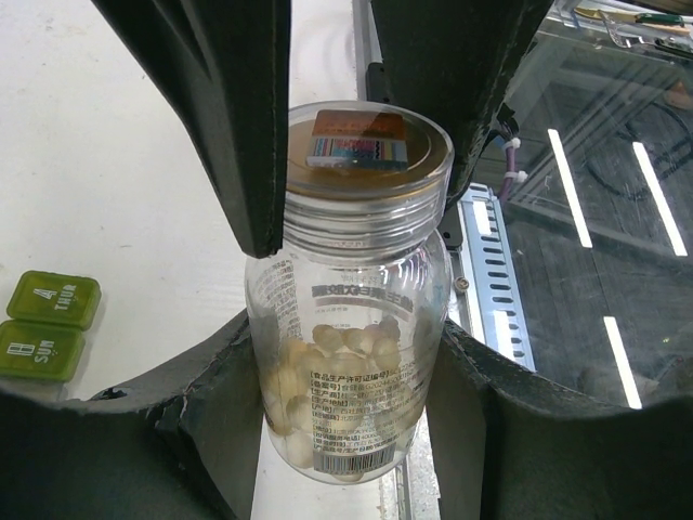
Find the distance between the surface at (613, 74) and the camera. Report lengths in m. ~0.516 m
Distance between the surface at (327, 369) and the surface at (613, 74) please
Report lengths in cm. ~59.5 cm
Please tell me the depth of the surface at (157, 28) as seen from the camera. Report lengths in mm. ~64 mm
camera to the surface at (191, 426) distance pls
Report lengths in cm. ~7.3 cm
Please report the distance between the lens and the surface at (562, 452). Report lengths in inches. ~1.9 in
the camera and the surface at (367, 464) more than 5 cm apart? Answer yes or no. yes
